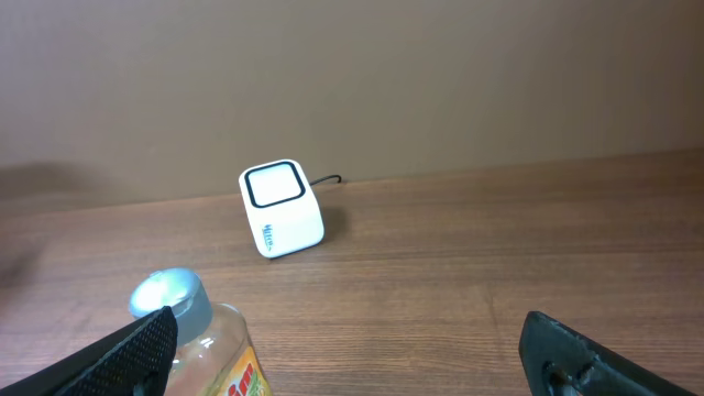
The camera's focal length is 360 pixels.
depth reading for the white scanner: 452 mm
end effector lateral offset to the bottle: left by 63 mm
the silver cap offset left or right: left by 80 mm
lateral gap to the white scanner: left by 86 mm
